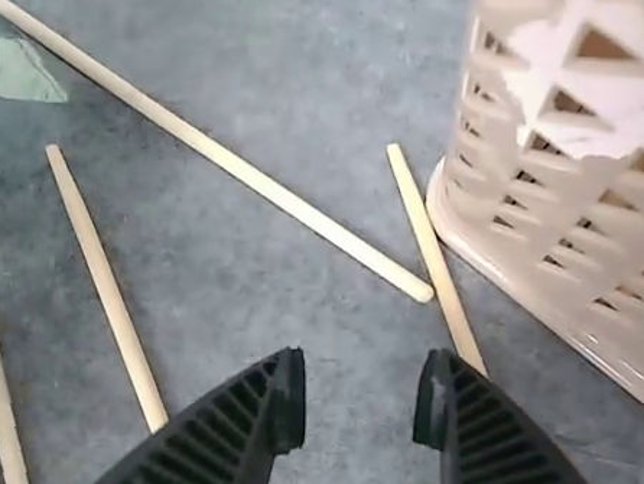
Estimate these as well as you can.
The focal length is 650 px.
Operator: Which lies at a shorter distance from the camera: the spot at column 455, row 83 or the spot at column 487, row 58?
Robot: The spot at column 487, row 58.
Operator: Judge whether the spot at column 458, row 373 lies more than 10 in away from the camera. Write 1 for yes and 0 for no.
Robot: 0
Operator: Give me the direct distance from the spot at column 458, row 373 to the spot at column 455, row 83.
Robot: 4.8 in.
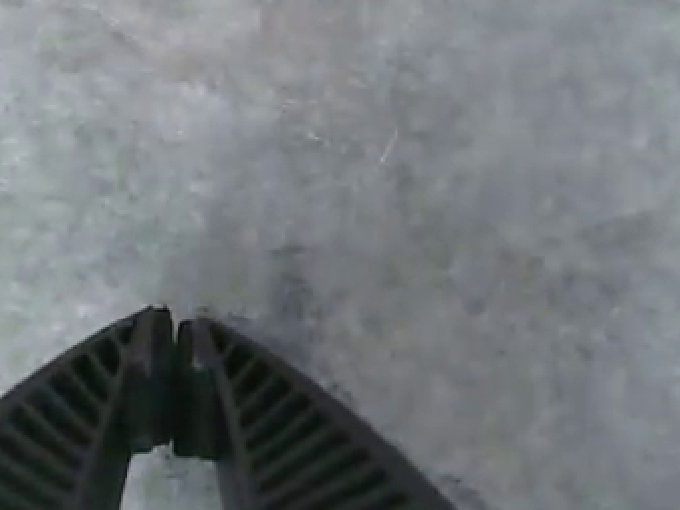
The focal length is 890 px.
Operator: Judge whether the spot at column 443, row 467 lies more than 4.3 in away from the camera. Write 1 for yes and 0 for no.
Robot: 1
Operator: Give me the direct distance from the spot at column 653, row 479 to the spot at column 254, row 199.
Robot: 2.9 in.
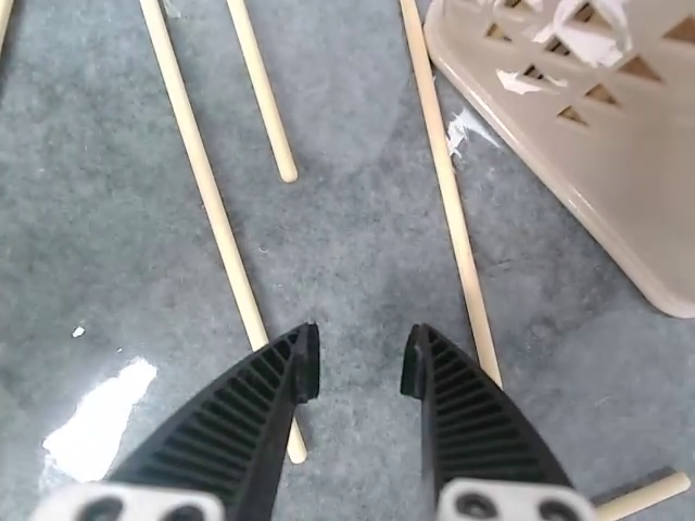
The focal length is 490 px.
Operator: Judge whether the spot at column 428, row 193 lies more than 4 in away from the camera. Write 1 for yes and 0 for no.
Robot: 1
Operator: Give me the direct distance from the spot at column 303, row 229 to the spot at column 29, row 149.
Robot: 3.9 in.
